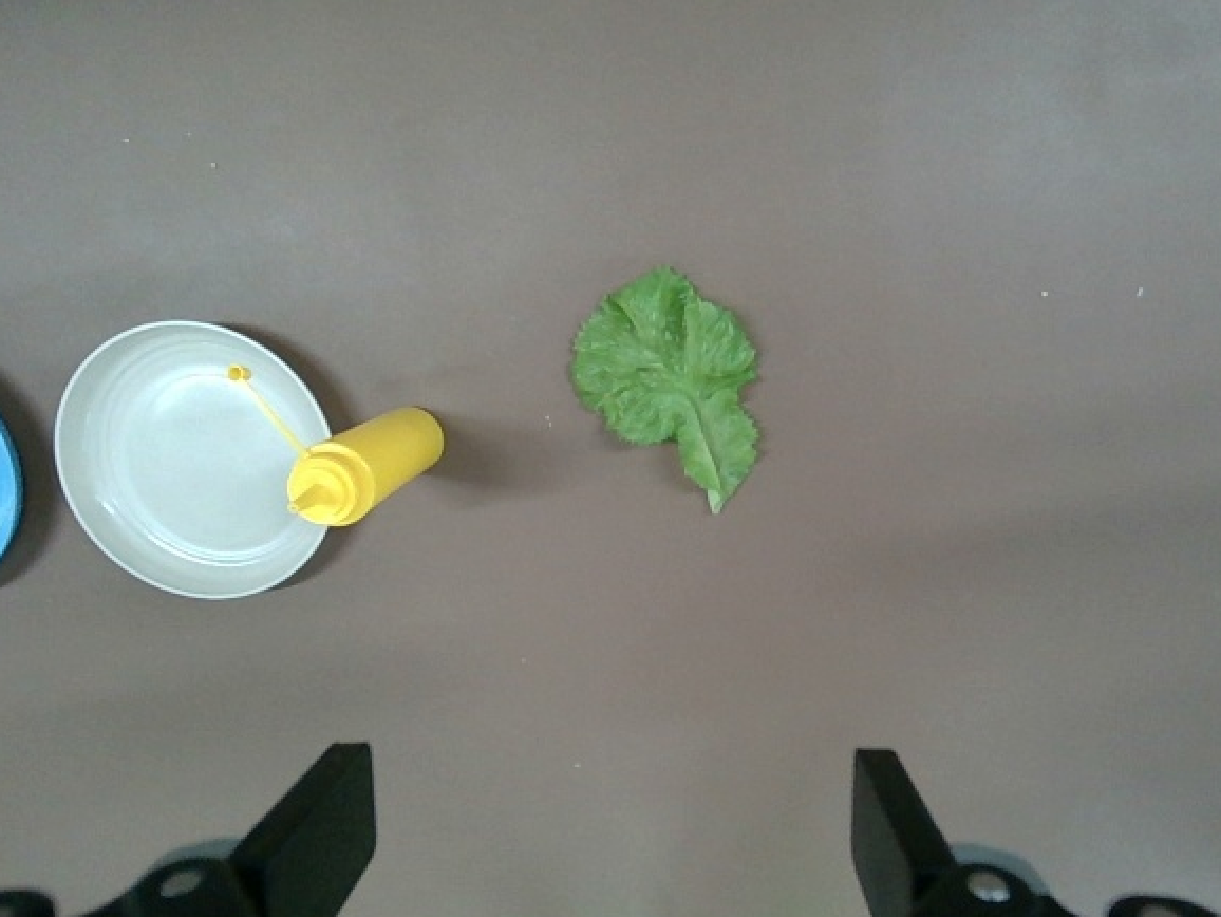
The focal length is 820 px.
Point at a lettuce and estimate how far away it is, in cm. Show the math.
Location: (670, 372)
Endpoints: (594, 313), (759, 441)
Apparent size = √((759 - 594)² + (441 - 313)²) = 209 px
Actual size ≈ 14.4 cm
Depth = focal length × actual size / apparent size = 820 × 14.4 / 209 = 56.5 cm
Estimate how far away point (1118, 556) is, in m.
0.59
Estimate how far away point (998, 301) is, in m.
0.56
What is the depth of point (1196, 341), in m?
0.56
